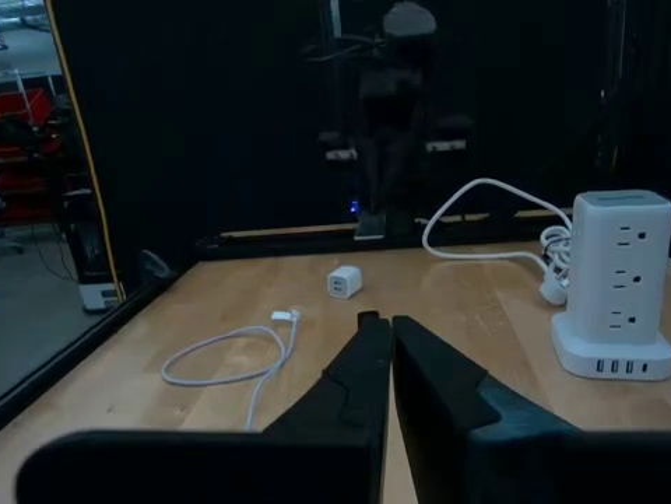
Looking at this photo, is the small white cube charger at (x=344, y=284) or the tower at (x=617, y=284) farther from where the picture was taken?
The small white cube charger.
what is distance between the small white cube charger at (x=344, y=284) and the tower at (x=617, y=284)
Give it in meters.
0.324m.
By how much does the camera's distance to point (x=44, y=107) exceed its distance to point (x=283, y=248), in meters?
2.791m.
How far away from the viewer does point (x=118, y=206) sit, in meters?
1.491m.
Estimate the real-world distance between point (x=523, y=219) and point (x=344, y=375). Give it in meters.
0.824m.
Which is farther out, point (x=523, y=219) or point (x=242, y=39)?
Point (x=242, y=39).
